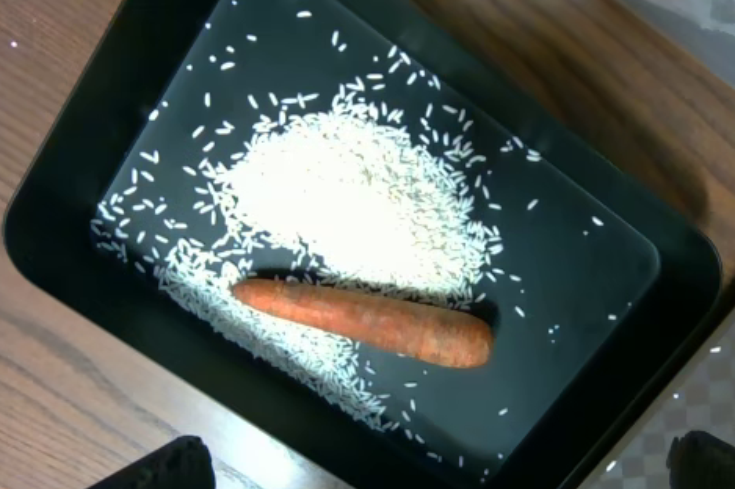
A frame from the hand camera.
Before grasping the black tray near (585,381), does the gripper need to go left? no
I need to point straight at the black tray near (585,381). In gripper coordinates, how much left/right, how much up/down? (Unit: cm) right: 7.7 centimetres / down: 9.1 centimetres
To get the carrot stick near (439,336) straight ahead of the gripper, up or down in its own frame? down
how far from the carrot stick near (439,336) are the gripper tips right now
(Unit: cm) 14.6 centimetres
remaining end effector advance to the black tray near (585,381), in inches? 5.7 inches
